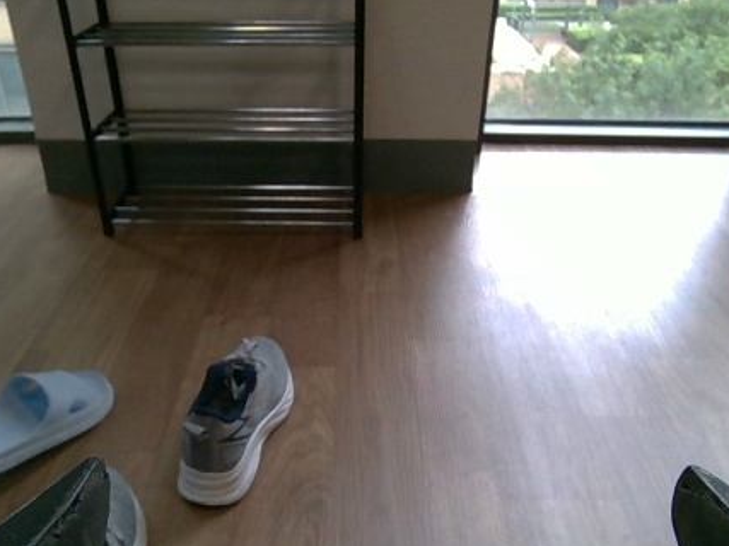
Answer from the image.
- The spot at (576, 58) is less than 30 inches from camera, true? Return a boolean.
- False
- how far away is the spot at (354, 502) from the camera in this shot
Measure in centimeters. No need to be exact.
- The depth is 72 centimeters.
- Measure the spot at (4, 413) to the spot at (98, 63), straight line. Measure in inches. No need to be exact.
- Estimated: 31 inches.
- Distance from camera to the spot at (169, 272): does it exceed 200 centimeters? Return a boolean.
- False
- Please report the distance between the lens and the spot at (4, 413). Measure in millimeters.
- Approximately 746 millimeters.
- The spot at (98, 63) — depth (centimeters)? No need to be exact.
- Depth: 129 centimeters.
